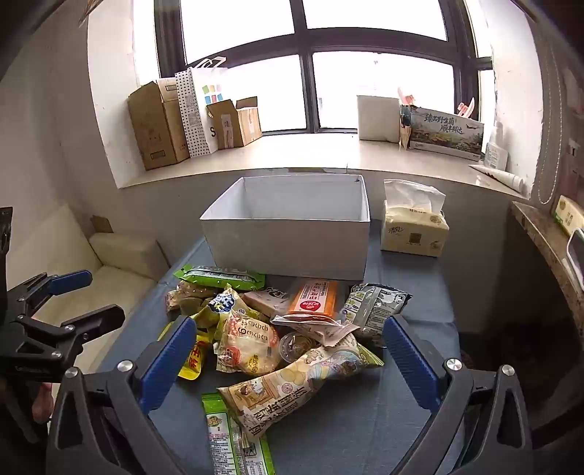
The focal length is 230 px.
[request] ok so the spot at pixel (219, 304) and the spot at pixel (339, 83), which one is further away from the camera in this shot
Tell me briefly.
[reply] I'd go with the spot at pixel (339, 83).
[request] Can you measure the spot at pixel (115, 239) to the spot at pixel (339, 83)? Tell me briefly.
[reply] Straight line: 51.0 inches.
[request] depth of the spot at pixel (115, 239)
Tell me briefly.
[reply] I'd say 34.8 inches.
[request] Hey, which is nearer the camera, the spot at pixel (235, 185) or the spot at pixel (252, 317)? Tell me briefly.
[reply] The spot at pixel (252, 317), it seems.
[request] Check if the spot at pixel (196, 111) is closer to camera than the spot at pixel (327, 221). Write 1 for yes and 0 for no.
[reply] 0
